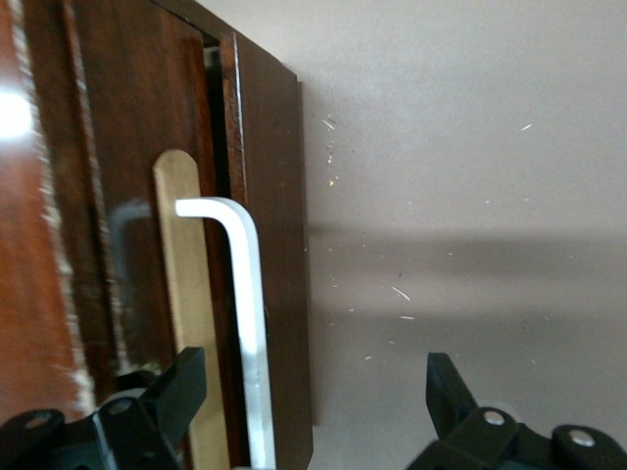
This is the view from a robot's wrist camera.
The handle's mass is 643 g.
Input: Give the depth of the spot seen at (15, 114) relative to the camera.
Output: The spot seen at (15, 114) sits about 110mm away.
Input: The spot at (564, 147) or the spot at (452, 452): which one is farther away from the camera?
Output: The farther one is the spot at (564, 147).
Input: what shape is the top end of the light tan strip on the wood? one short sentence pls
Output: The top end of the tan strip is rounded.
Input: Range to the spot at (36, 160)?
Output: Depth: 112mm.
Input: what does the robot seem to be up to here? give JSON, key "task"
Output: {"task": "reaching for the handle, likely to open or close the wooden door"}
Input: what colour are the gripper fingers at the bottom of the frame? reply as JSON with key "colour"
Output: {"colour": "black"}
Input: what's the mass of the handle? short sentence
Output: The handle has a mass of 643 g.
